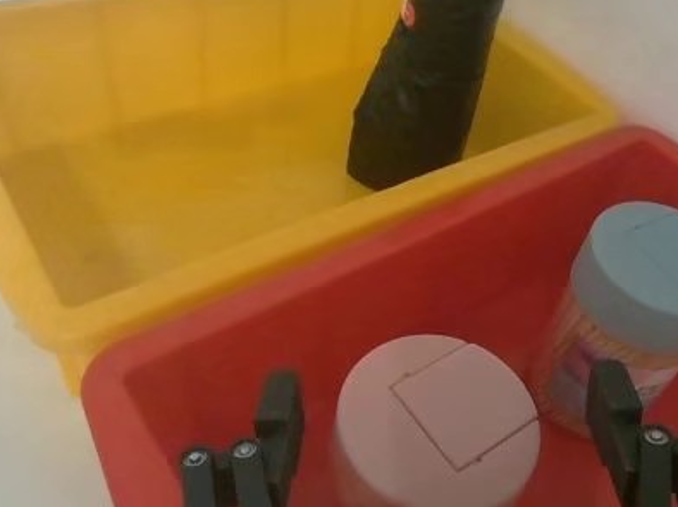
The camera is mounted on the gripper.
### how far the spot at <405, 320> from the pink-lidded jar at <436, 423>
Looks like 3.7 inches.

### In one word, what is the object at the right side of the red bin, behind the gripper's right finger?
Jar

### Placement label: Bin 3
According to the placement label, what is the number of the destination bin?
Bin 3

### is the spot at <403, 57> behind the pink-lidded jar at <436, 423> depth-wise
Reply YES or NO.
YES

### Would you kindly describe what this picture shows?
The picture shows a gripper's dark fingers above a red bin holding two lidded containers, beside a yellow bin holding a black object.

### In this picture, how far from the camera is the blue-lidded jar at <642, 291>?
The blue-lidded jar at <642, 291> sits about 7.4 inches away.

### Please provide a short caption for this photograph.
A robot gripper is positioned over containers in brightly coloured bins.

